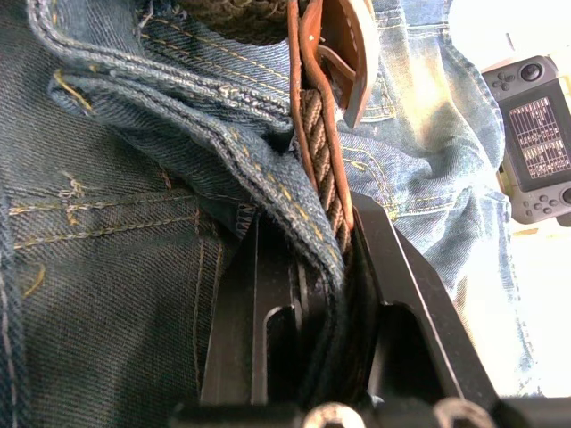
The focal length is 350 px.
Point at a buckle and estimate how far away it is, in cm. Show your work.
Position in the image: (350, 46)
Edge pixels: (326, 64), (377, 64)
Apparent size = 377 - 326 = 51 px
Actual size: about 1.2 cm
Distance from the camera = focal length * actual size / apparent size = 350 * 1.2 / 51 = 8.2 cm
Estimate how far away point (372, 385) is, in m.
0.063
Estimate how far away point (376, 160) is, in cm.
16.3
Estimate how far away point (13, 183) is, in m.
0.079
